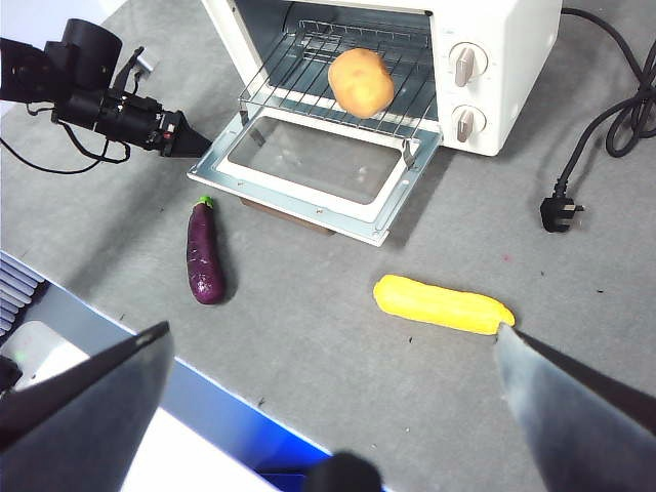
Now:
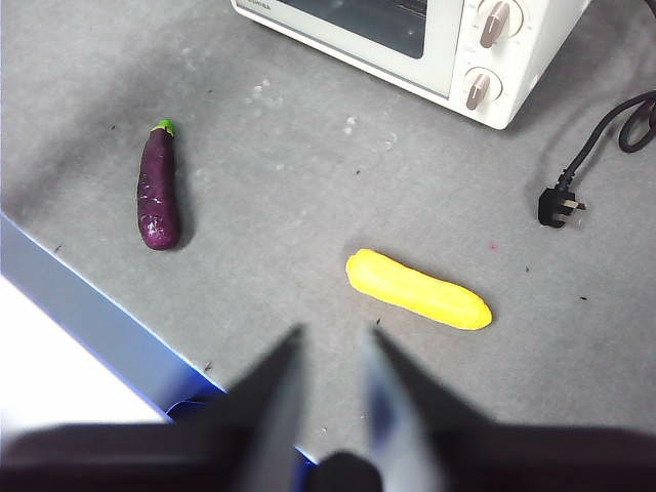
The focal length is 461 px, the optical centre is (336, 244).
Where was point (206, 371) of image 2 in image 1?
[260, 406]
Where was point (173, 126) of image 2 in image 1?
[212, 200]
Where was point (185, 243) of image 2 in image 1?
[230, 296]
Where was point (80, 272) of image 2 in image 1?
hidden
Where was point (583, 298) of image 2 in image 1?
[600, 292]
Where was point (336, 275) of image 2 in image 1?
[367, 303]
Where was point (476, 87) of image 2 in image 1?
[462, 122]
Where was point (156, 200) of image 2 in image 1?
[203, 261]
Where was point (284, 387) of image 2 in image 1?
on the gripper
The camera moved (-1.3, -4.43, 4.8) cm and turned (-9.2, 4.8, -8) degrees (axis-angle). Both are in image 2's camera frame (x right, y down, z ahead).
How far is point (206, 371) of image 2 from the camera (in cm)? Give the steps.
Match in image 1: (260, 406)
Lens distortion: small
Corrected for the turn = (260, 406) rotated by (9.2, -4.8, 8) degrees = (207, 315)
Disparity in y = 315 − 371 = -56 px
Pixels from centre = 315 − 244 = 71 px
Depth = (focal length × move down − pixels from centre × move ahead) / disparity = (461 × (-4.43) − 71 × 4.8) / (-56) = (-2042.23 − 340.8) / (-56) = -2383.03 / (-56) = 42.6 cm
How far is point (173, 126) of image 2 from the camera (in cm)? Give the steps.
Match in image 1: (212, 200)
Lens distortion: small
Corrected for the turn = (212, 200) rotated by (9.2, -4.8, 8) degrees = (178, 101)
Disparity in y = 101 − 126 = -25 px
Pixels from centre = 101 − 244 = -143 px
Depth = (focal length × move down − pixels from centre × move ahead) / disparity = (461 × (-4.43) − (-143) × 4.8) / (-25) = (-2042.23 − (-686.4)) / (-25) = -1355.83 / (-25) = 54.2 cm
